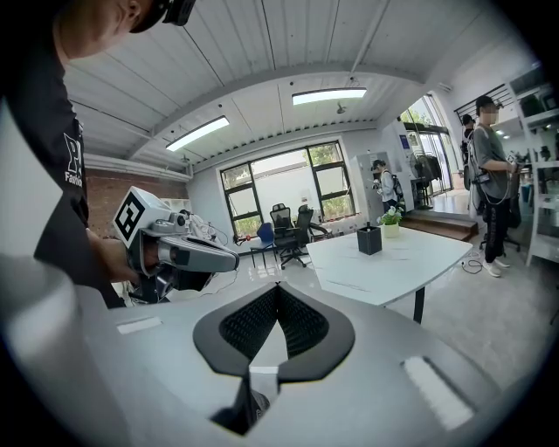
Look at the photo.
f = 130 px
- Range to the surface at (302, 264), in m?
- 2.162 m.
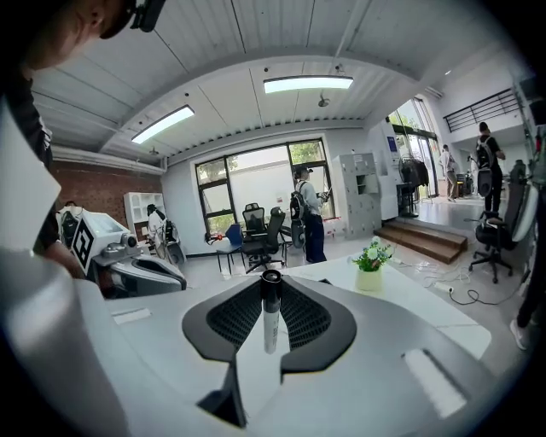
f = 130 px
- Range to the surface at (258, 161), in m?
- 3.198 m.
